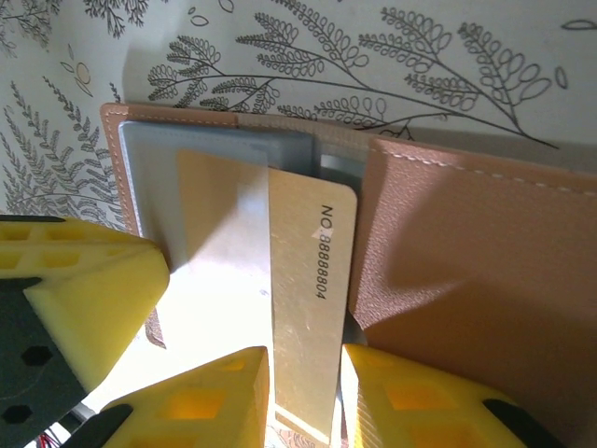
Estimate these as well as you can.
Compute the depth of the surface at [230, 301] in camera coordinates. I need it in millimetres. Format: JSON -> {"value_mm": 110}
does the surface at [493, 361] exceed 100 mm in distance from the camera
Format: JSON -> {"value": false}
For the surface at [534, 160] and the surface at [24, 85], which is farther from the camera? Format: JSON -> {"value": "surface at [24, 85]"}
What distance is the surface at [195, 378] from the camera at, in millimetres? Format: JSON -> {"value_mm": 73}
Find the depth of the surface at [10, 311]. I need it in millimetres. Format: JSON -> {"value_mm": 82}
